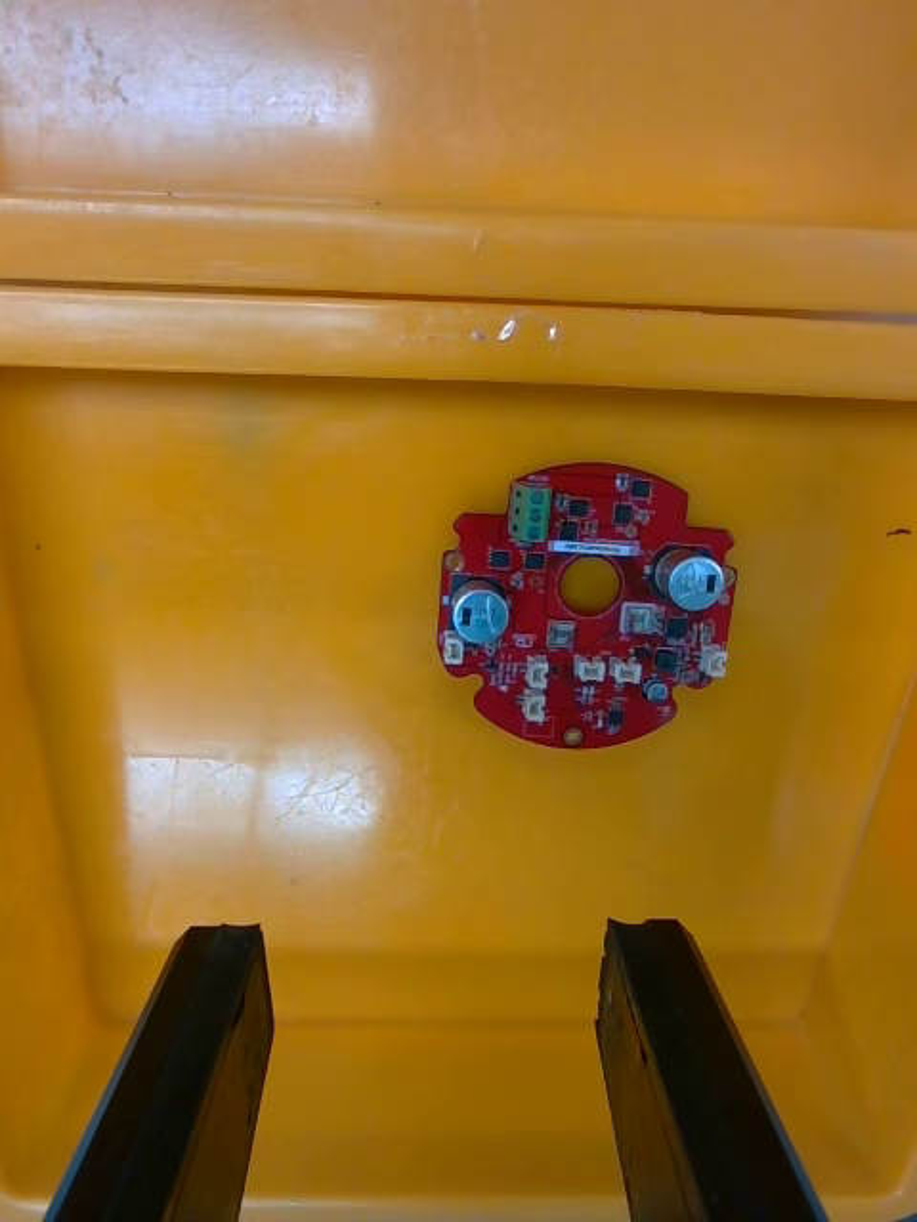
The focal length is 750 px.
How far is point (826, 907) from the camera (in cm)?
29.4
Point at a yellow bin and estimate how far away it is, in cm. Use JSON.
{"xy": [461, 249], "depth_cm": 14.3}
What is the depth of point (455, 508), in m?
0.228
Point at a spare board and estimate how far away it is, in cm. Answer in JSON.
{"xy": [585, 602], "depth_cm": 23.5}
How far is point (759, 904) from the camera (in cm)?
29.3
